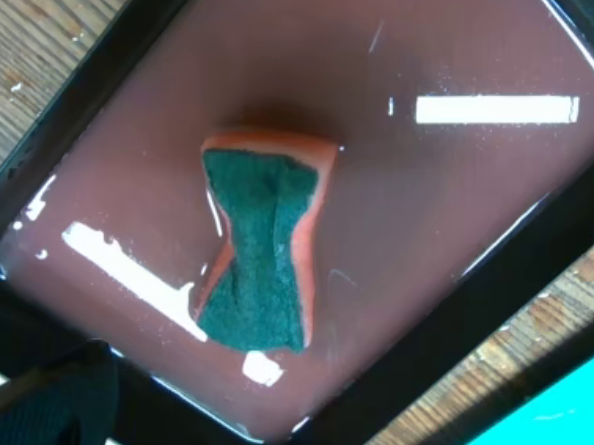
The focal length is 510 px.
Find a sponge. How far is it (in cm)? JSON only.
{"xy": [266, 165], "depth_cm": 19.4}
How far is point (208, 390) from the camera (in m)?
0.259
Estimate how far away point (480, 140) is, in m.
0.224
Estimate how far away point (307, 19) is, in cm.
20.4
